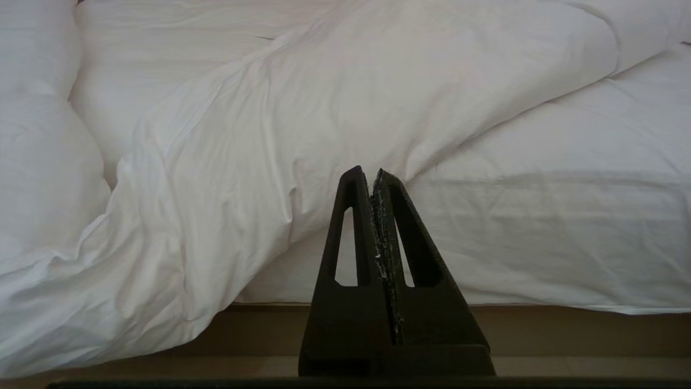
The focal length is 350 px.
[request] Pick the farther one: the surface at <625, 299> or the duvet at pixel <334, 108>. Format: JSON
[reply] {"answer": "surface at <625, 299>"}
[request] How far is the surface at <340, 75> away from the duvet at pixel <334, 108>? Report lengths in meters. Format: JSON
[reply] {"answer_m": 0.052}
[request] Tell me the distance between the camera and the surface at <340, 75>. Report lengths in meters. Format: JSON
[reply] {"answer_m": 0.418}
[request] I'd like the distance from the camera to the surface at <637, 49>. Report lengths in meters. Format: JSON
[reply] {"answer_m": 0.547}
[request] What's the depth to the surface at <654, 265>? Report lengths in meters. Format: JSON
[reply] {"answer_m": 0.515}
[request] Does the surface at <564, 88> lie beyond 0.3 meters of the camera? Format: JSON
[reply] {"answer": true}
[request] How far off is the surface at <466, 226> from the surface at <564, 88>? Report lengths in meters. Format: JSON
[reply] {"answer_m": 0.241}
